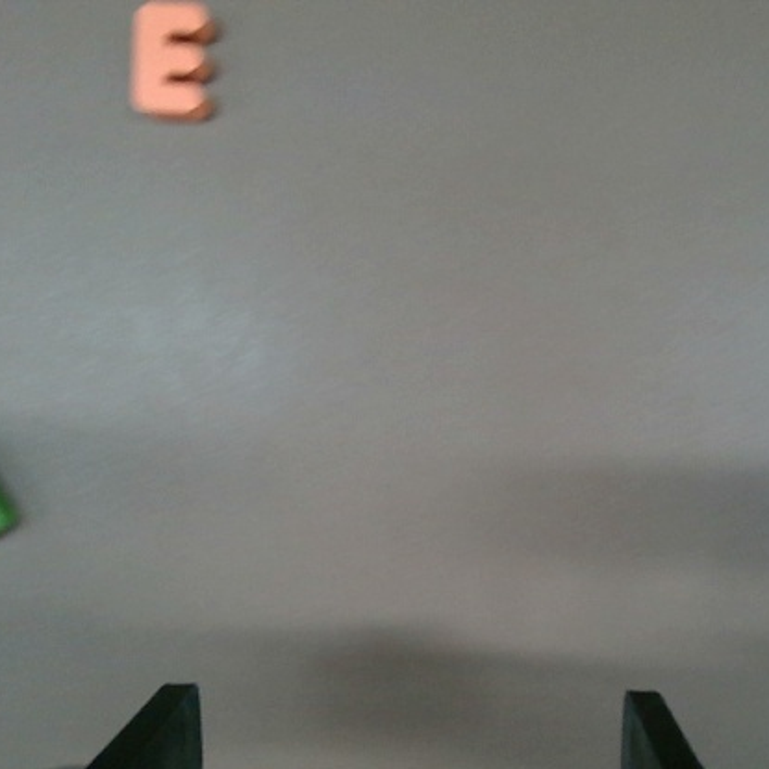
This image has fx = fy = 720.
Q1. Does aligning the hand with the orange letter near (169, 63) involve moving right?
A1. no

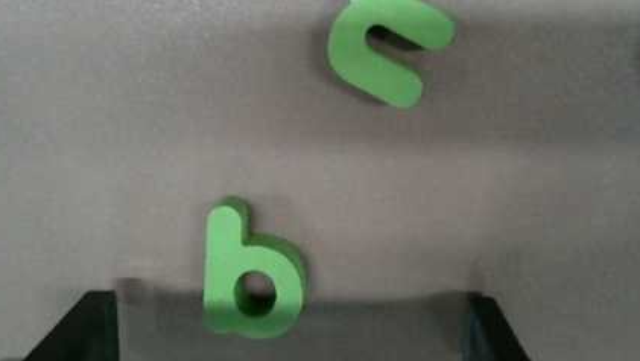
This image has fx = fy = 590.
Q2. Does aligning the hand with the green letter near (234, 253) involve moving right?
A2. no

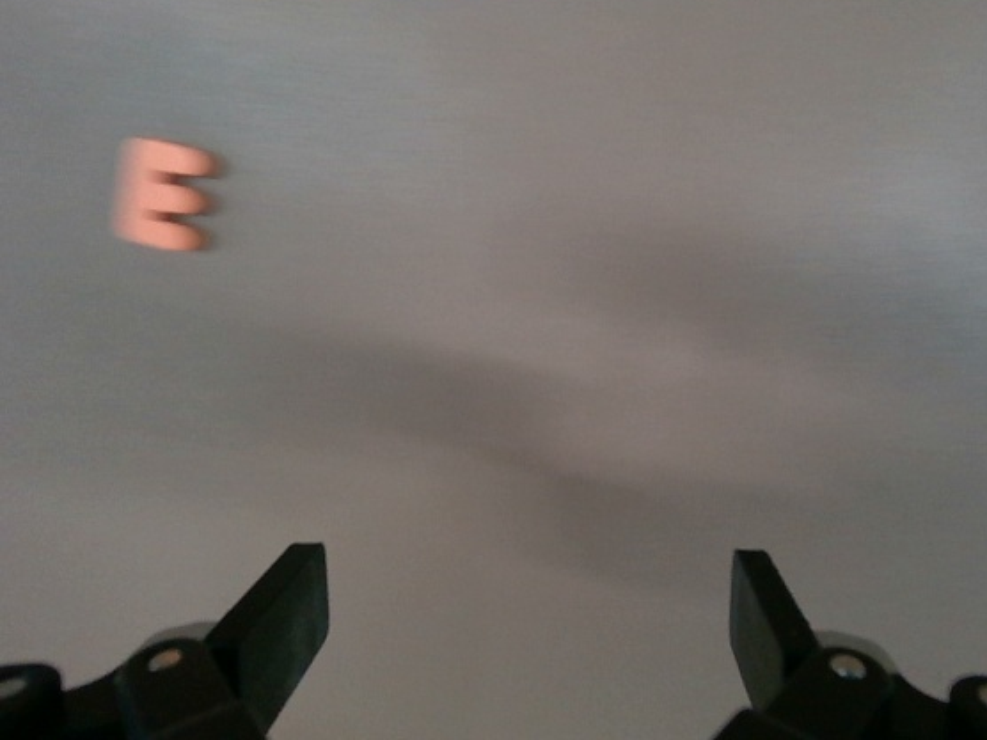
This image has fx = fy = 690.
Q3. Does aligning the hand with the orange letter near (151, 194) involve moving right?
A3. no

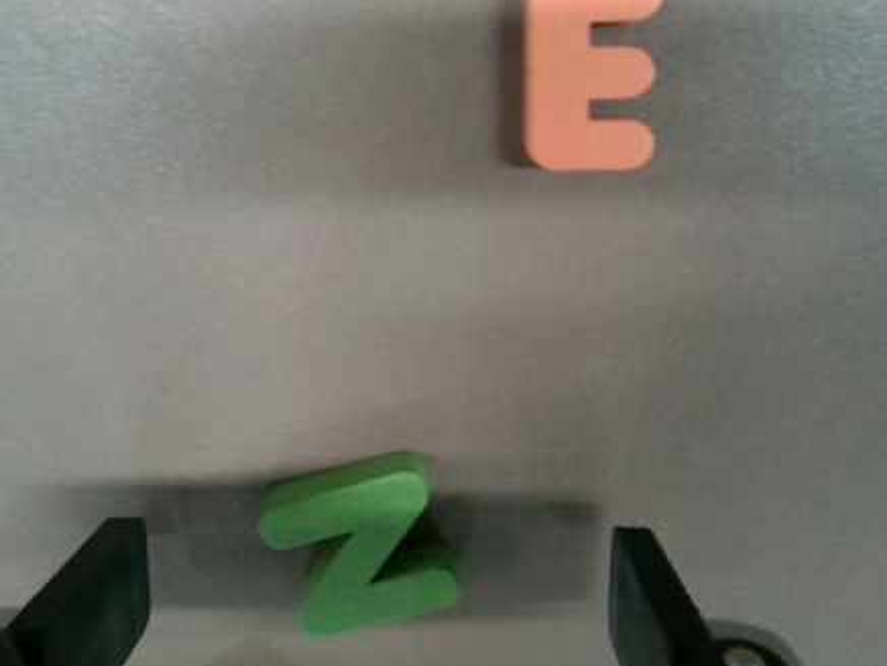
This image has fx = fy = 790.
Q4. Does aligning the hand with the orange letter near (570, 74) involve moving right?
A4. yes

